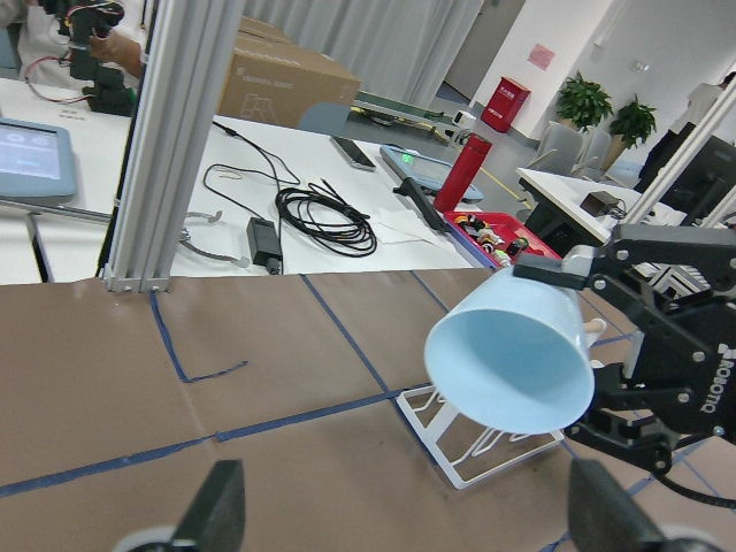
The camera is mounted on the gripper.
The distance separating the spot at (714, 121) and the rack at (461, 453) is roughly 0.982 metres.
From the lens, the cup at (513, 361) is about 0.369 metres away.
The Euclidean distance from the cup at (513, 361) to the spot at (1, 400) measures 0.429 metres.
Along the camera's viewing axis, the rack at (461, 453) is 0.652 metres out.
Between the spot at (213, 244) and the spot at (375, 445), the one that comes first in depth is the spot at (375, 445).
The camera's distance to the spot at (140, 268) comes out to 0.594 metres.
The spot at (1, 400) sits 0.458 metres from the camera.
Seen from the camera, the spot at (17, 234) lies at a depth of 0.712 metres.
